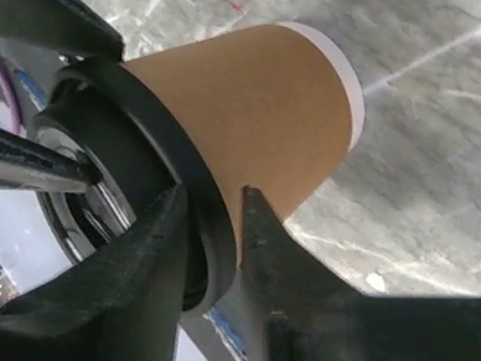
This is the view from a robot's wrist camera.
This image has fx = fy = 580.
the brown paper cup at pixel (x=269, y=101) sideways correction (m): right: 0.016
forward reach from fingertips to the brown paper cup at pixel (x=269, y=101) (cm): 4.0
